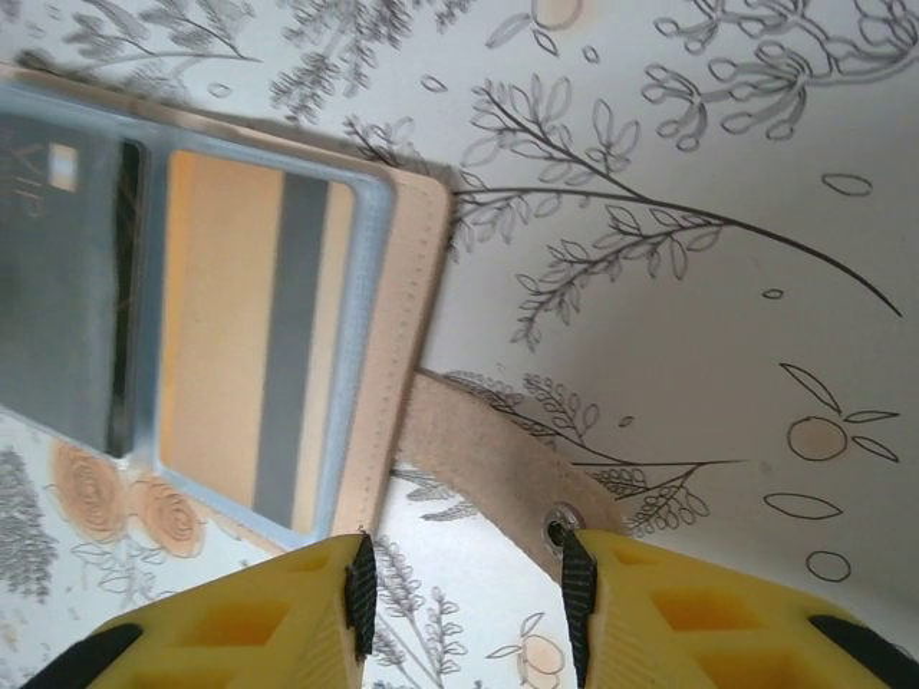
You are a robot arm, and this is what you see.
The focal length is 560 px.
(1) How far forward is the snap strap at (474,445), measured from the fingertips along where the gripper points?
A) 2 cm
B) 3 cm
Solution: B
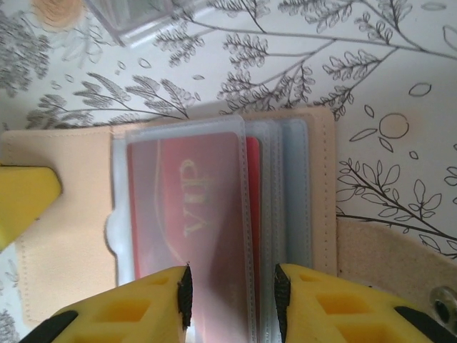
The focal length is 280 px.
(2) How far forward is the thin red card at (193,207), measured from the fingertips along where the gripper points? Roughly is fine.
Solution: 2 cm.
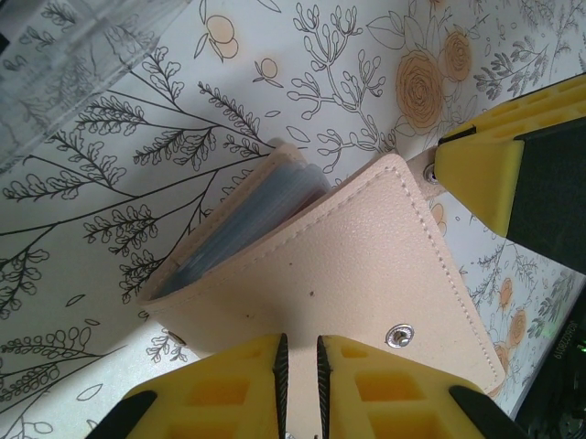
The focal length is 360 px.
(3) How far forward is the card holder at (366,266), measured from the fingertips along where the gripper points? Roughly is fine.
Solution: 1 cm.
